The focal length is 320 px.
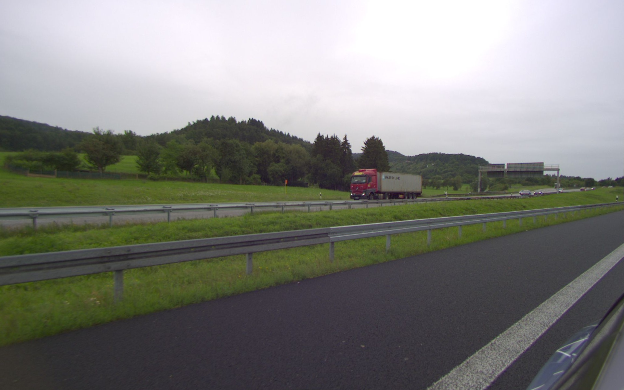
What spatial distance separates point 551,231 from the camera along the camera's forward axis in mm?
12765

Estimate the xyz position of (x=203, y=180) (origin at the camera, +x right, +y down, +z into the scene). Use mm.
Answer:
(-20411, -1990, 63121)

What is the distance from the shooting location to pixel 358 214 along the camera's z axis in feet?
42.3

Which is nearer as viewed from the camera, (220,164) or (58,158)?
(58,158)

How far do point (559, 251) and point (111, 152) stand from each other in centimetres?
5140

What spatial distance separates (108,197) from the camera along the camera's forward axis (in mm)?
28109

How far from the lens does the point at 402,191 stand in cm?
4579

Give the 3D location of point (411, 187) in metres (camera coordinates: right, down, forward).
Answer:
(15.10, -0.54, 47.11)

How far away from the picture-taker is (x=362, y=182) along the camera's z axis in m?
39.5

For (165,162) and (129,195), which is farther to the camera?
(165,162)

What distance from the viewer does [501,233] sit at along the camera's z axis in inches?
463

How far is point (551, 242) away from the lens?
9.73 metres

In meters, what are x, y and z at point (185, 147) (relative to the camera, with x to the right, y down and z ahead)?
(-24.32, -8.39, 64.28)

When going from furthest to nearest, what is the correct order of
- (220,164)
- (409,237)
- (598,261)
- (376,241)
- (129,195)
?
1. (220,164)
2. (129,195)
3. (409,237)
4. (376,241)
5. (598,261)

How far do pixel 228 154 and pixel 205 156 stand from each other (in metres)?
10.5

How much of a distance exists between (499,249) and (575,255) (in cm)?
159

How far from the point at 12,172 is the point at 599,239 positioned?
165 feet

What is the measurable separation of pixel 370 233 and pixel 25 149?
49.0 m

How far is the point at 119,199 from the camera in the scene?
28377 mm

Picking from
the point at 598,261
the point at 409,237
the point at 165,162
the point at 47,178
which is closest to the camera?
the point at 598,261

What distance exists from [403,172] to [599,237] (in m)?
34.7

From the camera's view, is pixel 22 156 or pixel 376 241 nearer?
pixel 376 241

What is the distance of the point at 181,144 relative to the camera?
66.0 metres
